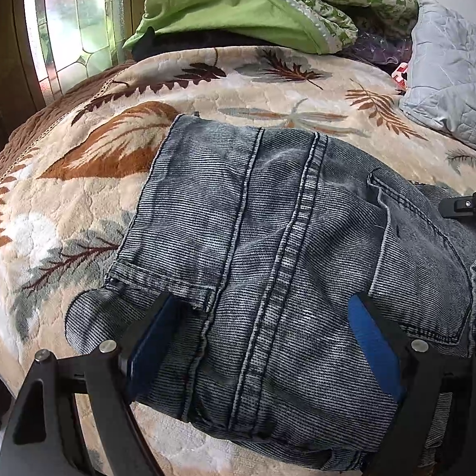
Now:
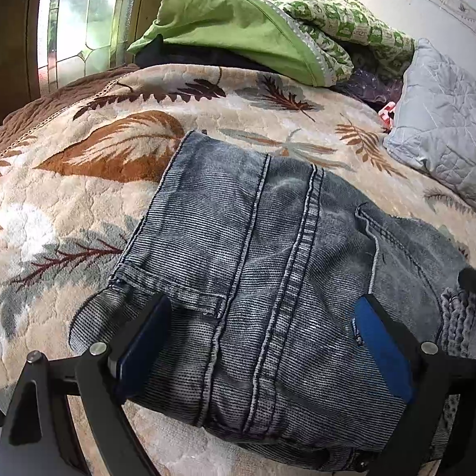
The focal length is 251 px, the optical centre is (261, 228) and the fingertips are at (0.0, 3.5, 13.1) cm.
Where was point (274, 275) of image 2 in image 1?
[265, 261]
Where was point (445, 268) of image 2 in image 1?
[475, 236]
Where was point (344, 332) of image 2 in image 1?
[344, 321]
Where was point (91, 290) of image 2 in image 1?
[92, 288]
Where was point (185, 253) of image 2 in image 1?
[174, 244]
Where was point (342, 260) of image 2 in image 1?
[347, 238]
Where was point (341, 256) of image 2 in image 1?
[344, 233]
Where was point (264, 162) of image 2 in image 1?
[256, 136]
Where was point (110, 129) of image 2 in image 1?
[106, 127]
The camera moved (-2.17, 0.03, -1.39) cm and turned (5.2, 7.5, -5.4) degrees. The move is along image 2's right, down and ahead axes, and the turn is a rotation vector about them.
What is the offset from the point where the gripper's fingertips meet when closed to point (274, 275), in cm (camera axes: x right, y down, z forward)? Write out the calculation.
In image 1: (265, 261)
Lens distortion: small
Corrected for the turn = (265, 261) rotated by (-5.2, -7.5, 5.4) degrees = (228, 284)
Disparity in x = 228 - 274 = -46 px
Pixels from centre = 228 - 261 = -33 px
Depth = (focal length × move right - pixels from centre × move ahead) / disparity = (251 × (-2.17) - (-33) × (-1.39)) / (-46) = (-544.67 - 45.87) / (-46) = -590.54 / (-46) = 12.8 cm
Right of the camera = (x - centre x) × depth / focal length = (274 - 261) × 12.8 / 251 = 0.7 cm
Down from the camera = (y - centre y) × depth / focal length = (275 - 228) × 12.8 / 251 = 2.4 cm
Offset = (right, down, depth) - fingertips = (0.7, 2.4, 12.8) - (0.0, 3.5, 13.1) = (0.7, -1.1, -0.3) cm
Between the fingers? maybe
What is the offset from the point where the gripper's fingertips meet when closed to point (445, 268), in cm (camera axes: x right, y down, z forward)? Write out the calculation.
In image 1: (475, 236)
Lens distortion: too large to triangulate
Depth ≈ 21.9 cm
Right of the camera ≈ 20.2 cm
Down from the camera ≈ 4.4 cm
Offset = (right, down, depth) - fingertips = (20.2, 4.4, 21.9) - (0.0, 3.5, 13.1) = (20.2, 0.9, 8.8) cm
Between the fingers? no
